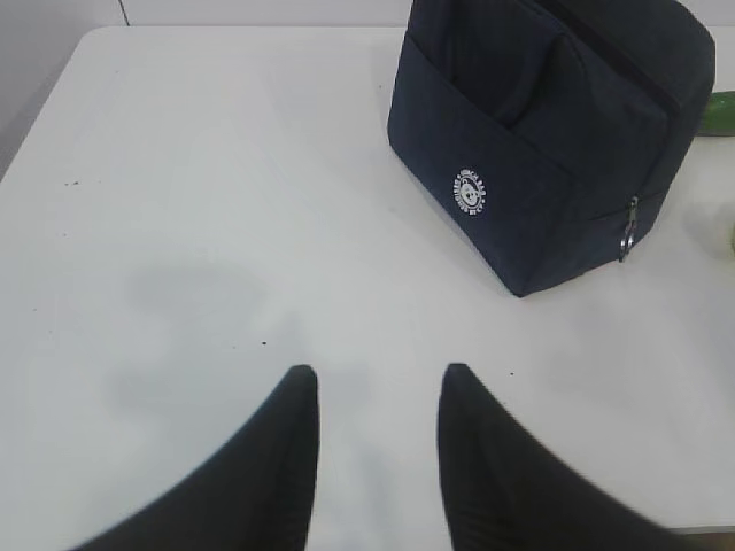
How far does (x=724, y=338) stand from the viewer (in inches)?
16.37

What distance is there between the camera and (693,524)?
0.336 m

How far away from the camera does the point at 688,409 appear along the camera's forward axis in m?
0.381

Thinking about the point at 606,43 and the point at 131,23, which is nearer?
the point at 606,43

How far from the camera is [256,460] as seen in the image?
8.2cm

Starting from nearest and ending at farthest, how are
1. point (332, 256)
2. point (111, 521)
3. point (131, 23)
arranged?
point (111, 521) → point (332, 256) → point (131, 23)

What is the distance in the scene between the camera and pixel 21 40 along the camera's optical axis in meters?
0.653

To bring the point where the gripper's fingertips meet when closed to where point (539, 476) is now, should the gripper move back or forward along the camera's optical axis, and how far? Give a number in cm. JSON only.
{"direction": "back", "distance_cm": 4.3}

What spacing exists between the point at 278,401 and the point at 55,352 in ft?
1.169

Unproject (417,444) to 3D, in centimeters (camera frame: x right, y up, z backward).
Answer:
(3.2, -12.0, -36.0)

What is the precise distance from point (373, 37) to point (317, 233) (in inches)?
11.94

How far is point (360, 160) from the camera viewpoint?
525mm

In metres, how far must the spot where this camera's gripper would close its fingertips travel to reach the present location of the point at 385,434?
0.257

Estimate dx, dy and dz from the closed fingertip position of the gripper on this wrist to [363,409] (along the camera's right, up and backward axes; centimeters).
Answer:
(-0.5, -6.5, -25.4)

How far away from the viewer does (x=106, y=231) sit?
463 mm

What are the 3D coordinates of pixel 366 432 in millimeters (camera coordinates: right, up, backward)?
(0, -113, -365)

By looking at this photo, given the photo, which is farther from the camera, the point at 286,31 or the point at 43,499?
the point at 286,31

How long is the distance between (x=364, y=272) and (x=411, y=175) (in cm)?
12.0

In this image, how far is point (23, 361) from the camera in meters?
0.389

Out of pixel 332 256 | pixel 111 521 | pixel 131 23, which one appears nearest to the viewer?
pixel 111 521

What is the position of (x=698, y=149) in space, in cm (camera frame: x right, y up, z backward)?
(31.7, 10.3, -54.6)

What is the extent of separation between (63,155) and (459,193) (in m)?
0.360

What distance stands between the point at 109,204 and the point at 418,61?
28.2 centimetres

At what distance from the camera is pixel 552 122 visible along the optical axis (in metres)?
0.349

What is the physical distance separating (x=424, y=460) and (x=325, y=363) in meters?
0.093

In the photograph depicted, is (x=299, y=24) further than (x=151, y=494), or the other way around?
(x=299, y=24)

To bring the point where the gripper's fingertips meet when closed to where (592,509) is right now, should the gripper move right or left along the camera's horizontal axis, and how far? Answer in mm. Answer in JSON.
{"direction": "right", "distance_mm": 25}
